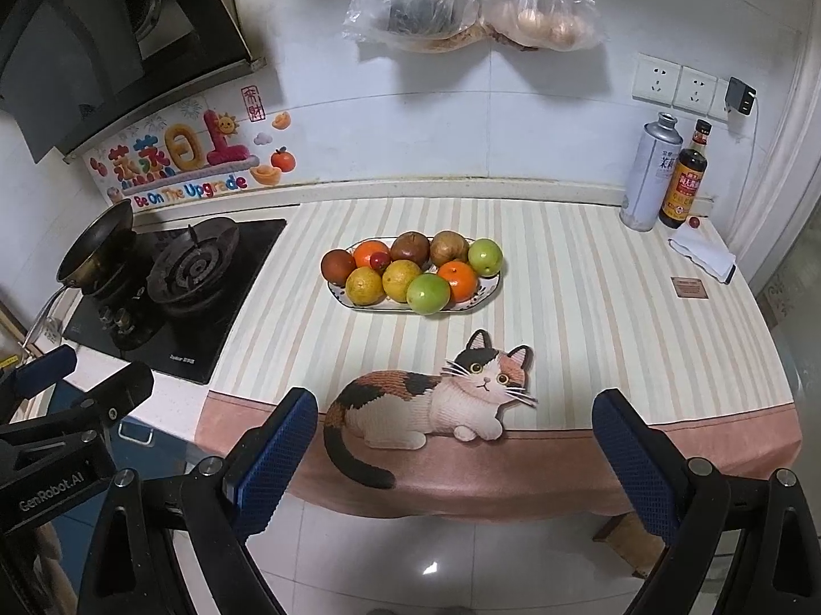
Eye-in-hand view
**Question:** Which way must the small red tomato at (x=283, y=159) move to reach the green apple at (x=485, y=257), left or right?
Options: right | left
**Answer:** right

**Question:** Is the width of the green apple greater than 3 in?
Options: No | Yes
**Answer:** No

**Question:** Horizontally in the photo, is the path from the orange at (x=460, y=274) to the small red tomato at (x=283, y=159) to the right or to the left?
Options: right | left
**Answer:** left

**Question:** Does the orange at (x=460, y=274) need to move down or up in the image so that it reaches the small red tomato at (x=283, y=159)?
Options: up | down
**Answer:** up

